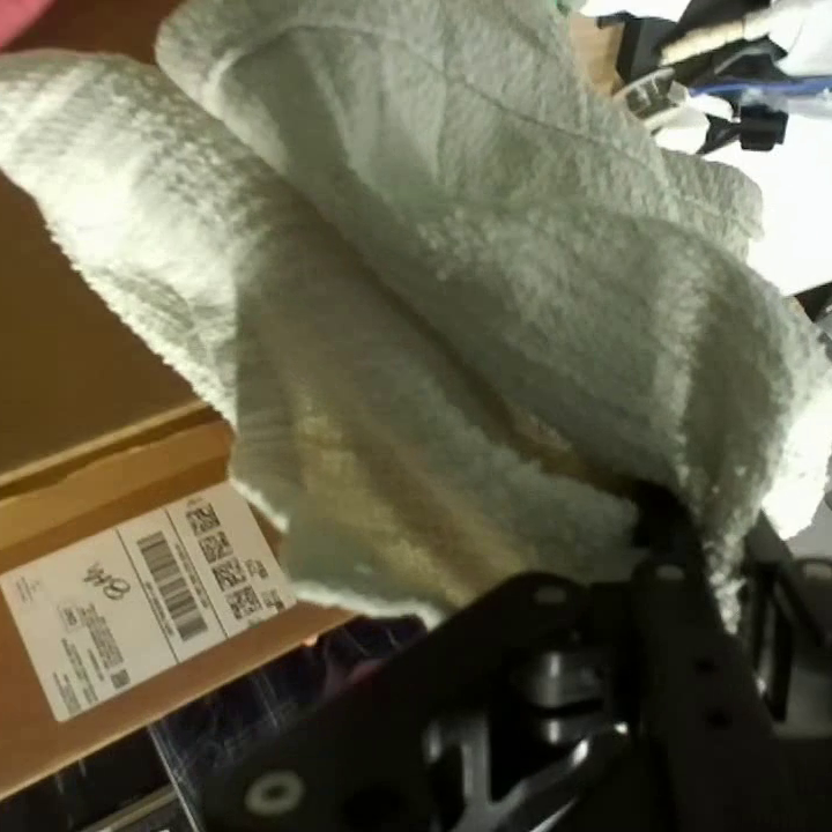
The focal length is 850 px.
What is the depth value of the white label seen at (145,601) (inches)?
~21.0 in
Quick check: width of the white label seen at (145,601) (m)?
~0.099 m
